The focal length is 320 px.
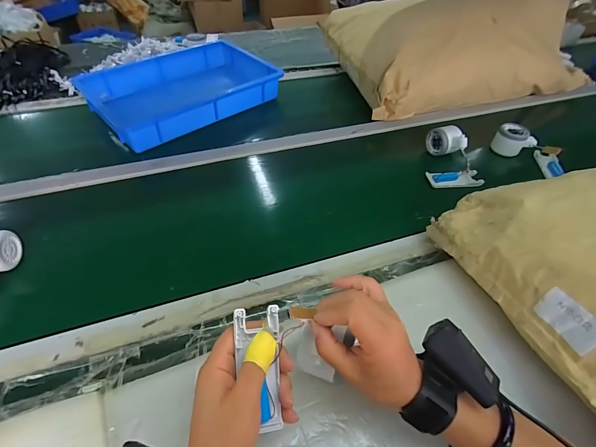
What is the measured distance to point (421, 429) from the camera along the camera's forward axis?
0.287m

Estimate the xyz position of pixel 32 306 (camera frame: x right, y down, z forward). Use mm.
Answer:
(-383, 119, 457)

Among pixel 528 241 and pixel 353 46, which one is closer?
pixel 528 241

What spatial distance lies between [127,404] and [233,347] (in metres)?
0.171

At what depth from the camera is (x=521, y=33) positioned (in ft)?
2.473

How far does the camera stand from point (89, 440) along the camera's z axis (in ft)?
1.048

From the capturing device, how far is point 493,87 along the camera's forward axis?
0.770 meters

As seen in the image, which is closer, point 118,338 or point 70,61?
point 118,338

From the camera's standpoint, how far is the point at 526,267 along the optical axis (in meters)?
0.364

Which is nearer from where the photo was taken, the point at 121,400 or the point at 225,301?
the point at 121,400

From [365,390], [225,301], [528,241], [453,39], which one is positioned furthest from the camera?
[453,39]

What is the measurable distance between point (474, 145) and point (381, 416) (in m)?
0.812

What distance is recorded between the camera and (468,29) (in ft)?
2.321

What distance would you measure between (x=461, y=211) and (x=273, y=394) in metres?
0.348

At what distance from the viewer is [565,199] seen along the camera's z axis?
14.69 inches

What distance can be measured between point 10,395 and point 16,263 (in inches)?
7.71

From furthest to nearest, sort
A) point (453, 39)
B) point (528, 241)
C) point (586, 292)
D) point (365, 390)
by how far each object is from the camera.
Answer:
point (453, 39) → point (528, 241) → point (586, 292) → point (365, 390)

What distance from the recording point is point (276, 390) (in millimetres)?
288

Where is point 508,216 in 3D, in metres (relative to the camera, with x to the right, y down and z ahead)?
(0.265, -0.009, 0.400)

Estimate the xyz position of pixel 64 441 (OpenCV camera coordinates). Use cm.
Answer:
(-22.8, 21.3, 31.5)

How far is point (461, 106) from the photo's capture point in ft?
2.511

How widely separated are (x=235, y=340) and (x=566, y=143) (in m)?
1.482

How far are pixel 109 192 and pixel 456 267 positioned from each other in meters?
0.706
